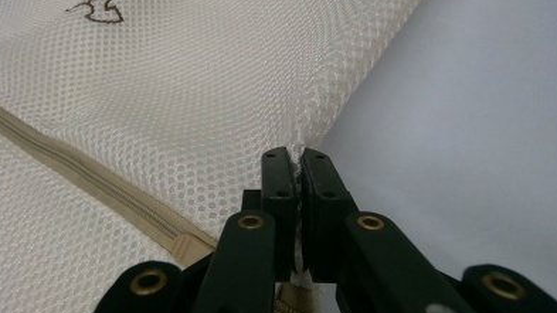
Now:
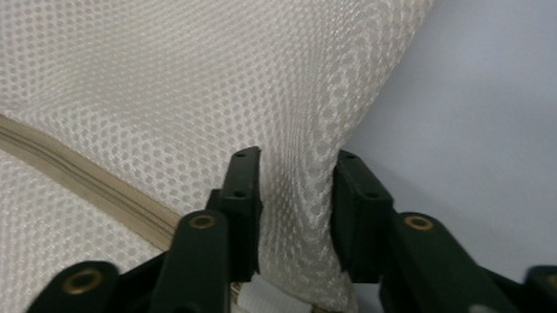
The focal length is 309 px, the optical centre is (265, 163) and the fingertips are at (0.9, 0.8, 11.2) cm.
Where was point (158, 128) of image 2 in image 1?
[166, 139]
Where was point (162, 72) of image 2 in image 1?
[171, 101]
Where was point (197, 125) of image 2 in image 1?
[200, 137]
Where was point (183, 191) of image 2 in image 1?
[189, 195]
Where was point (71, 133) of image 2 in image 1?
[96, 146]
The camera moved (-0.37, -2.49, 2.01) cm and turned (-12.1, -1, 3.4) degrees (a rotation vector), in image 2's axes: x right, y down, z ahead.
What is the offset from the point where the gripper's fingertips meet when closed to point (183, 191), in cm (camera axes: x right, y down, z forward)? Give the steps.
Same point in image 1: (189, 195)
Lens distortion: small
Without the rotation = (189, 195) rotated by (12.1, 1, -3.4) degrees = (195, 134)
Parallax in y = 134 - 191 = -57 px
Pixels from centre = 134 - 163 = -29 px
Depth = (focal length × move down - pixels from centre × move ahead) / parallax = (309 × (-2.49) - (-29) × 2.01) / (-57) = (-769.41 - (-58.29)) / (-57) = -711.12 / (-57) = 12.5 cm
Right of the camera = (x - centre x) × depth / focal length = (183 - 265) × 12.5 / 309 = -3.3 cm
Down from the camera = (y - centre y) × depth / focal length = (191 - 163) × 12.5 / 309 = 1.1 cm
From the fingertips = (right, down, depth) - fingertips = (-3.3, 1.1, 12.5) - (0.9, 0.8, 11.2) = (-4.2, 0.3, 1.3) cm
Between the fingers? maybe
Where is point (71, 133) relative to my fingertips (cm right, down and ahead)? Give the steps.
Same point in image 1: (96, 146)
Lens distortion: small
Without the rotation = (96, 146) rotated by (12.1, 1, -3.4) degrees = (95, 90)
Parallax in y = 90 - 133 = -43 px
Pixels from centre = 90 - 163 = -73 px
Depth = (focal length × move down - pixels from centre × move ahead) / parallax = (309 × (-2.49) - (-73) × 2.01) / (-43) = (-769.41 - (-146.73)) / (-43) = -622.68 / (-43) = 14.5 cm
Right of the camera = (x - centre x) × depth / focal length = (71 - 265) × 14.5 / 309 = -9.1 cm
Down from the camera = (y - centre y) × depth / focal length = (133 - 163) × 14.5 / 309 = -1.4 cm
From the fingertips = (right, down, depth) - fingertips = (-9.1, -1.4, 14.5) - (0.9, 0.8, 11.2) = (-10.0, -2.2, 3.3) cm
Between the fingers? no
